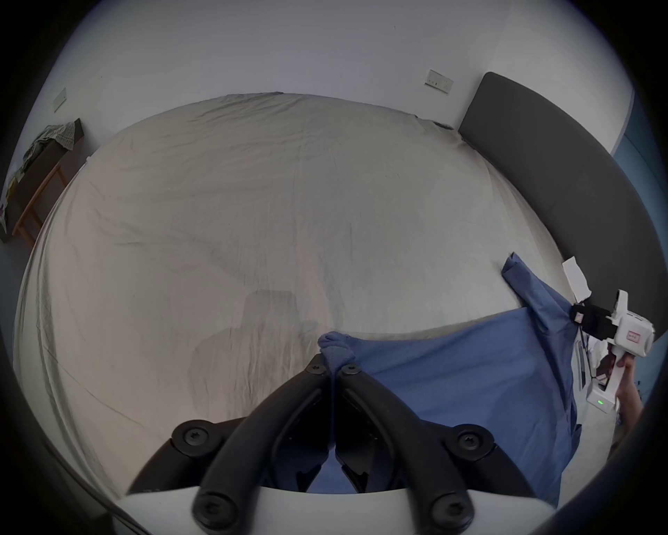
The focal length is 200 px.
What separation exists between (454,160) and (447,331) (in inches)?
24.05

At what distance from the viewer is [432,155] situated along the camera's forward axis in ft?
1.603

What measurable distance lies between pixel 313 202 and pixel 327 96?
0.826 metres

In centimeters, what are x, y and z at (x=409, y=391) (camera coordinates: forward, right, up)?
(16.1, 7.4, -12.0)

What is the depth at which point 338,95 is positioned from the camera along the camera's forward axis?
702mm

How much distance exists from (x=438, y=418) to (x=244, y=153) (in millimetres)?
510

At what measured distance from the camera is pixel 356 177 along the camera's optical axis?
33.0 cm

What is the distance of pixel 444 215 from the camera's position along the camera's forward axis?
1.065ft

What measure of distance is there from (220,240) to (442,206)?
384 mm

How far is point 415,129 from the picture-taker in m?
0.630

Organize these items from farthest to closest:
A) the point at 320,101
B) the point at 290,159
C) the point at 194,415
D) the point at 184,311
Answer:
the point at 320,101, the point at 290,159, the point at 184,311, the point at 194,415

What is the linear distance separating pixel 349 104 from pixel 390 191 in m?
0.656

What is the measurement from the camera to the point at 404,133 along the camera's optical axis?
0.554m

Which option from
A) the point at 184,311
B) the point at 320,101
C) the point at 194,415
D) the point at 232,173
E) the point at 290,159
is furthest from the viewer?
the point at 320,101

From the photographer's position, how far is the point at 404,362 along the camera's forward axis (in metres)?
0.174

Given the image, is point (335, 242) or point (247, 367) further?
point (335, 242)

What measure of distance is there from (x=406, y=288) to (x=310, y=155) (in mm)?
306

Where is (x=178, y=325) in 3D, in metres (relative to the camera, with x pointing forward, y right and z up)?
(0.157, -0.159, -0.058)

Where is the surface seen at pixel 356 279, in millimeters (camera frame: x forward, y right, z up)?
(222, 25, -12)

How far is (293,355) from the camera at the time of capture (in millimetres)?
169

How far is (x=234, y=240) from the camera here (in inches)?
8.65

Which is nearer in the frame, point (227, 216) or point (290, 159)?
point (227, 216)

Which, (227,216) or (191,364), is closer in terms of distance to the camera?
(191,364)
